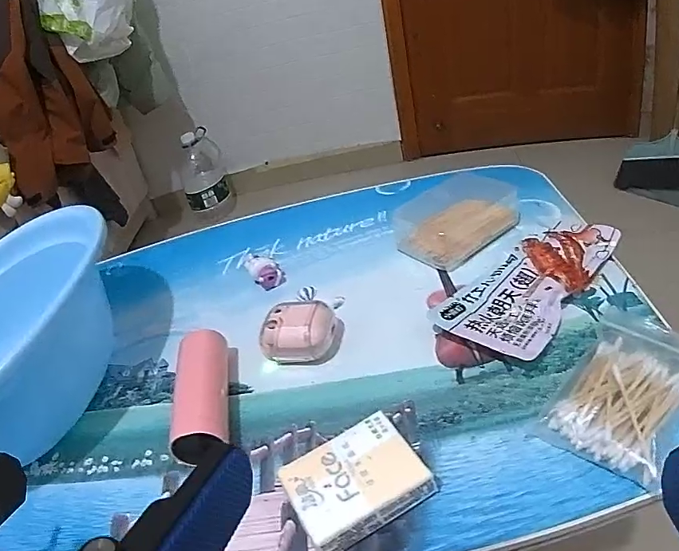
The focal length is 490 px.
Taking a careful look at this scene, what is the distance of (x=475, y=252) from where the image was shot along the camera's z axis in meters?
0.366

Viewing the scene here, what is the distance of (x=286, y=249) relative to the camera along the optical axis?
1.427 feet

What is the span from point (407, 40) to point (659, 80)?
0.901 m

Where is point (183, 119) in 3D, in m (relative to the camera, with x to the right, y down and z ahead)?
(-0.603, -0.572, 1.693)

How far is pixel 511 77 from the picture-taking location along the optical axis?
5.003 feet

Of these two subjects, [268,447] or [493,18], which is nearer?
[268,447]

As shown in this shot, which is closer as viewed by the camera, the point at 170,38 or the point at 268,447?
the point at 268,447

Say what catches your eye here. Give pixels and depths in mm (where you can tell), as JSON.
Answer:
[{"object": "water bottle", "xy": [205, 175]}, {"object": "snack packet", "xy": [518, 297], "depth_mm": 307}, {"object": "clear box", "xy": [459, 225]}, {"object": "small pink toy", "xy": [264, 272], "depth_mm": 384}, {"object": "picture-printed table", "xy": [495, 458], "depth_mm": 226}, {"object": "tissue pack", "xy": [358, 489], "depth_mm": 210}]

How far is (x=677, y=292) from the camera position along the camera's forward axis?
0.976 m

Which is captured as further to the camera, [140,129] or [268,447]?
[140,129]

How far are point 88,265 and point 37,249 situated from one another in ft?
0.560

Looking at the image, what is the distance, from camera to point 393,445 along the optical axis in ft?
0.735

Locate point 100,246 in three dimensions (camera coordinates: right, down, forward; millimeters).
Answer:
(-174, -22, 322)

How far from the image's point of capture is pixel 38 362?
259 mm

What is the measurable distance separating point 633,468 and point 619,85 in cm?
175.9

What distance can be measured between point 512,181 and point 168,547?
44.2cm

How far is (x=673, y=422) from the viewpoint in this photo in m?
0.200

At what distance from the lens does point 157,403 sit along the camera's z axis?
12.64 inches
